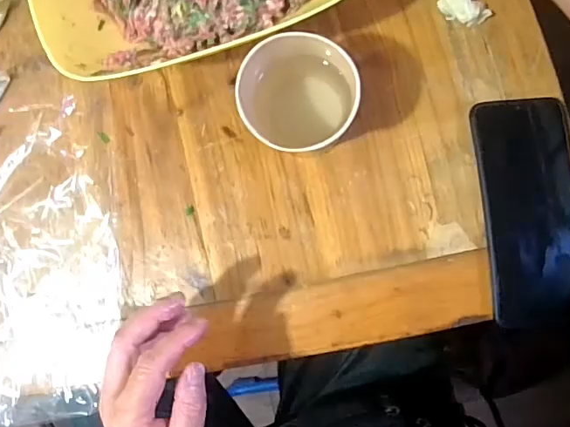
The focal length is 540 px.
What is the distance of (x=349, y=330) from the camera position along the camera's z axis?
0.39 m

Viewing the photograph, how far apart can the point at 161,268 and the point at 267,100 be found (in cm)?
15.3

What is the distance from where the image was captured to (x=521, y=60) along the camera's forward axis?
37.9cm

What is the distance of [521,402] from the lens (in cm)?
94.7

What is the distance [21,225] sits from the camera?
420mm

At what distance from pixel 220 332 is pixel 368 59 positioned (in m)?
0.24

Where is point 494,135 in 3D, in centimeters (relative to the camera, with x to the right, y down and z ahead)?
(15.5, -6.0, 37.4)

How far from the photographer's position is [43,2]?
0.34m

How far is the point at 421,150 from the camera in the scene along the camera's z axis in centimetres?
39.1

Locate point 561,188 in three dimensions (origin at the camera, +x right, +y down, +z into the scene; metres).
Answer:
(0.208, -0.024, 0.366)

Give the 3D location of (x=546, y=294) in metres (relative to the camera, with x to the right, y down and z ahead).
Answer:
(0.197, 0.054, 0.364)

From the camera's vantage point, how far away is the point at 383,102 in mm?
396

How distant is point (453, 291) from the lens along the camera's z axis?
0.38m

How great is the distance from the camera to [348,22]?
40.1cm
